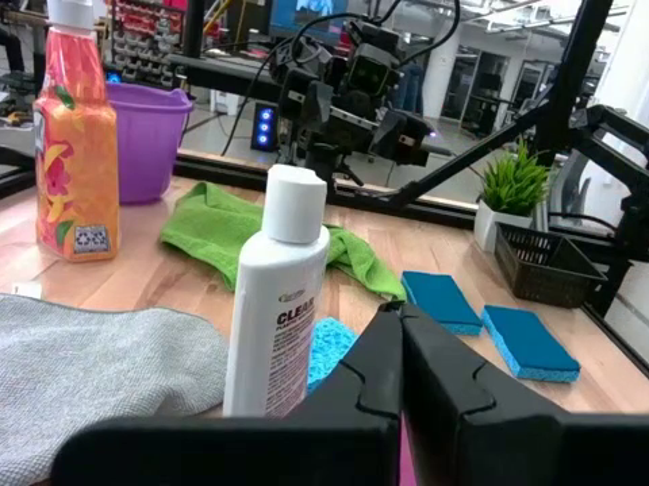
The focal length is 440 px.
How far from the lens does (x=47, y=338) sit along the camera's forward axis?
31.2 cm

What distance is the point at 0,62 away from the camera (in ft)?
13.216

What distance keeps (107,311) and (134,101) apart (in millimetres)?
377

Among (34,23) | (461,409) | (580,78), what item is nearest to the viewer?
(461,409)

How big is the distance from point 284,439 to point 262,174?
76.4cm

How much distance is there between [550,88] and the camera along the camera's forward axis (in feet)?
2.186

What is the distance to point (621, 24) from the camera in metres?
2.884

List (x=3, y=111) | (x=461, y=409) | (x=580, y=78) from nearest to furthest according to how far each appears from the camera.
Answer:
1. (x=461, y=409)
2. (x=580, y=78)
3. (x=3, y=111)

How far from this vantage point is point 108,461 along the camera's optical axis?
0.122 feet

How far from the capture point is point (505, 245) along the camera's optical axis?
0.584 meters

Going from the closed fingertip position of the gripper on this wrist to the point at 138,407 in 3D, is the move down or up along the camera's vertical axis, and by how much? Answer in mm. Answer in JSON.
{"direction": "down", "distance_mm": 72}

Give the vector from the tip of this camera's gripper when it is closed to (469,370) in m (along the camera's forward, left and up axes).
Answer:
(-0.039, -0.005, -0.001)

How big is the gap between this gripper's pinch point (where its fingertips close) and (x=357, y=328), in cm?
31.4

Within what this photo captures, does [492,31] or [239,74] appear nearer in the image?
[239,74]

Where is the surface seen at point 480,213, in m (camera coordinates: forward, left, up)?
(0.693, -0.254, 0.047)

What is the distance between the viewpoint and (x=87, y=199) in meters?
0.423

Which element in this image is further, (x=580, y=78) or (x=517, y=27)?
(x=517, y=27)

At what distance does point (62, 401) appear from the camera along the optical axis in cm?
26.0

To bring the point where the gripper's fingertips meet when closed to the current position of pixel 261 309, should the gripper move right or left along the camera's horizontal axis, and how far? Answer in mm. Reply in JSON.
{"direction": "left", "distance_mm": 45}

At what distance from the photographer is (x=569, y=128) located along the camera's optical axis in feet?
2.319

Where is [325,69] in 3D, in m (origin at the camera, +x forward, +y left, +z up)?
(0.605, -0.002, 0.239)

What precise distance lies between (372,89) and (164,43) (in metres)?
5.929

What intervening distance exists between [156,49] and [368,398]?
6330 millimetres

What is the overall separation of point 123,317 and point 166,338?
0.058 m

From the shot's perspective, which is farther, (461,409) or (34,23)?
(34,23)

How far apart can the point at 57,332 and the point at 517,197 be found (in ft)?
1.916

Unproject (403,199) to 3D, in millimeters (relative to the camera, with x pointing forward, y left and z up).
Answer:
(746, -137, 75)
